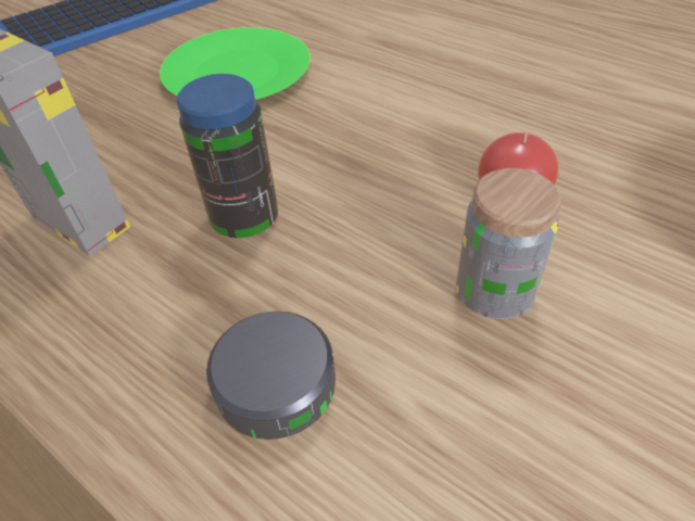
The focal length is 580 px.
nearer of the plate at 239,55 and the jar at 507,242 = The jar
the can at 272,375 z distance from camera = 37.4 centimetres
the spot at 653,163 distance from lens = 55.4 centimetres
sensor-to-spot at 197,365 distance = 42.2 centimetres
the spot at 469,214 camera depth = 39.4 centimetres
